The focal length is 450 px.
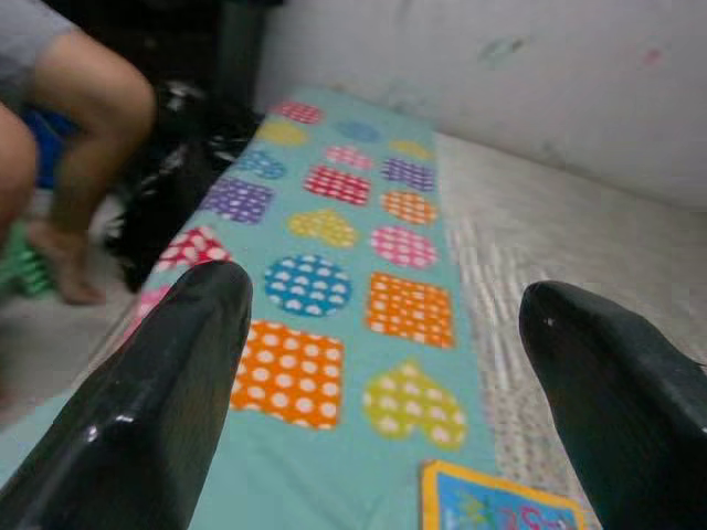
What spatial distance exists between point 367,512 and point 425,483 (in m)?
0.071

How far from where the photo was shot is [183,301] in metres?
0.078

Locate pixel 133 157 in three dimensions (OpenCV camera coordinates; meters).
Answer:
(-0.423, -0.205, 0.836)

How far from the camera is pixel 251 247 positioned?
695 millimetres

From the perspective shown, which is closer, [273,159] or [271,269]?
[271,269]

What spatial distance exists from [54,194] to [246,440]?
27.54 inches

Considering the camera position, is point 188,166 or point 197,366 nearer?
point 197,366

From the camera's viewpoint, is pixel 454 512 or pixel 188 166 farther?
pixel 188 166

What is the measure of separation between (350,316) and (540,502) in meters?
0.318

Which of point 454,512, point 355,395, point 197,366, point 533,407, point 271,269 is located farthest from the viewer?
point 271,269

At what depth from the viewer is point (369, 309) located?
2.168ft

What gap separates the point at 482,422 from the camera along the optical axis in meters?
0.553

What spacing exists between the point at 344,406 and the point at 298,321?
0.138m

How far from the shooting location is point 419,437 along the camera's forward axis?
0.510 m

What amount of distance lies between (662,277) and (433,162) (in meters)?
0.609

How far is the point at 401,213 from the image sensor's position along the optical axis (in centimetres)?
92.2

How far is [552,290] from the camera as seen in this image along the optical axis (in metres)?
0.094

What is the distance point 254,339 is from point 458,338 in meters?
0.298

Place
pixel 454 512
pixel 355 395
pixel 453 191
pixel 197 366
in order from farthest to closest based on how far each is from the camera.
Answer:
pixel 453 191 > pixel 355 395 > pixel 454 512 > pixel 197 366

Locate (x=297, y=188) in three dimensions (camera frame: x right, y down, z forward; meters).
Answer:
(-0.120, -0.154, 0.884)

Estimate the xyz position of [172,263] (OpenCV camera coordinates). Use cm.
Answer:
(-24.8, -0.4, 59.8)

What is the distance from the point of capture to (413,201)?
0.979 m

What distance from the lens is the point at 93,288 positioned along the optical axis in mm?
1011
